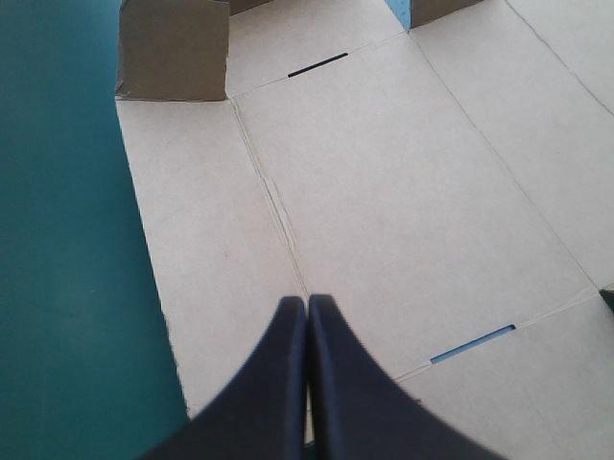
Along the viewing direction, how far away is the spot at (343, 128)?
[A] 27in
[B] 9in
[C] 16in
[D] 5in
Answer:
[C] 16in
Along the viewing direction, how far away is the spot at (310, 240)?
[A] 14in
[B] 4in
[C] 8in
Answer:
[A] 14in
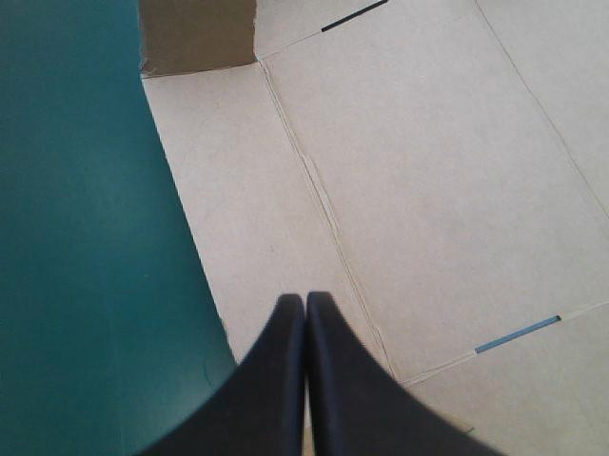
Along the viewing direction, how far away is the spot at (441, 101)?
[A] 8in
[B] 15in
[C] 26in
Answer:
[B] 15in
Along the viewing direction, how far away is the spot at (219, 241)?
[A] 15in
[B] 25in
[C] 42in
Answer:
[A] 15in
